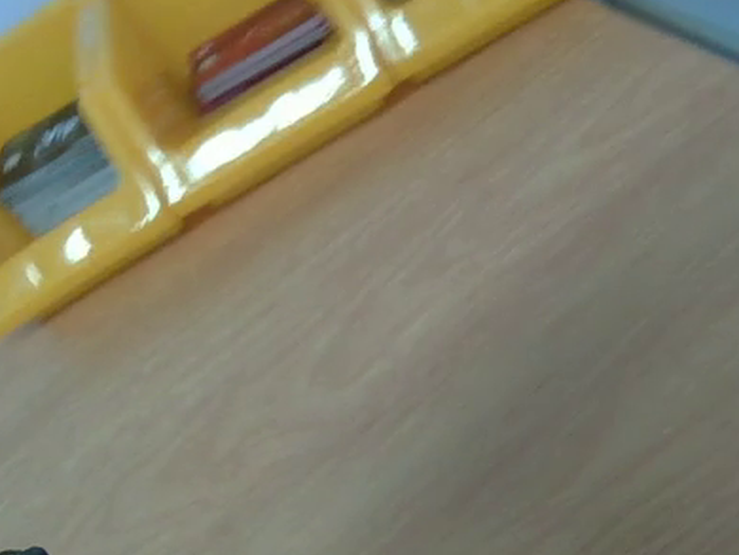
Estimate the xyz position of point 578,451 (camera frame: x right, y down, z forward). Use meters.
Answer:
(0.066, 0.055, 0.229)

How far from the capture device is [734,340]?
0.228 metres

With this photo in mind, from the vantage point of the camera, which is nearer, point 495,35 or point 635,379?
point 635,379

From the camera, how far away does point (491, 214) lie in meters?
0.302

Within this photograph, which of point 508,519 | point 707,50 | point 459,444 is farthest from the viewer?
point 707,50

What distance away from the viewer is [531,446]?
23.7 centimetres

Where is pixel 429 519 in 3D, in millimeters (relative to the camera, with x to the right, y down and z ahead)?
(19, 79, 237)

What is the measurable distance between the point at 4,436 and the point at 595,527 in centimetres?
28.2

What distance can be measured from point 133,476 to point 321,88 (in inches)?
7.45

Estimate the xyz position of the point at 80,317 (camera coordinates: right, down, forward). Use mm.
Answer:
(-148, 21, 385)

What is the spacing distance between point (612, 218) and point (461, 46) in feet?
0.411

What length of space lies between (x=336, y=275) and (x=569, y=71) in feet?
0.448

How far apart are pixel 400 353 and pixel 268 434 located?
6.1 centimetres

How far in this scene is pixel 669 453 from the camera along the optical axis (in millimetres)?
216

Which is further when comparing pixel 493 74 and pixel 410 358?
pixel 493 74

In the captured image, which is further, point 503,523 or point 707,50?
point 707,50

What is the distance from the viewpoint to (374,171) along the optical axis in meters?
0.350

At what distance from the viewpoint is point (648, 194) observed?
0.274 meters

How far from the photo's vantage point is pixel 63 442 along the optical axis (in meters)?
0.336

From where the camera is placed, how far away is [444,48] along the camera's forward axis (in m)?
0.349

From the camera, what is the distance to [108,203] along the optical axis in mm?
361

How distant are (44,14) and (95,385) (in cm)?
23.3

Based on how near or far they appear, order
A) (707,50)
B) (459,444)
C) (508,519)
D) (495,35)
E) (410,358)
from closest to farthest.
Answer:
1. (508,519)
2. (459,444)
3. (410,358)
4. (707,50)
5. (495,35)
